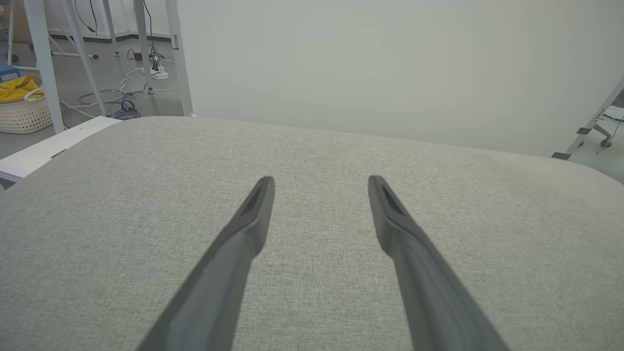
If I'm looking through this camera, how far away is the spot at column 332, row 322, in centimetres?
Roughly 18.3 cm.

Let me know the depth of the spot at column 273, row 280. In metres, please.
Roughly 0.203 m.

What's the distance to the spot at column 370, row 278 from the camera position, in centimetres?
Roughly 21.4 cm.

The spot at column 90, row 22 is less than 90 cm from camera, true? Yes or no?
No.

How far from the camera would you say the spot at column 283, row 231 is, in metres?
Roughly 0.243 m.

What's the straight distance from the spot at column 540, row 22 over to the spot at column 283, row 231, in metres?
Roughly 0.752 m.

